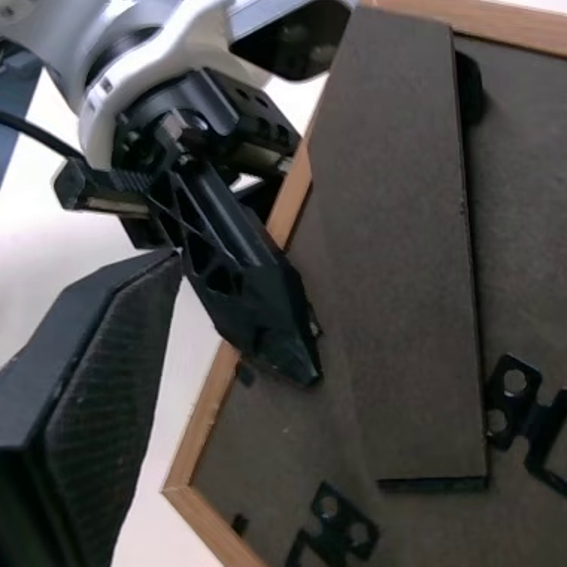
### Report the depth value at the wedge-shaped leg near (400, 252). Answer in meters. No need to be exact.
Somewhere near 0.13 m.

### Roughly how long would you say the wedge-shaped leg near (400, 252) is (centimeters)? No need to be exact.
It measures roughly 11 cm.

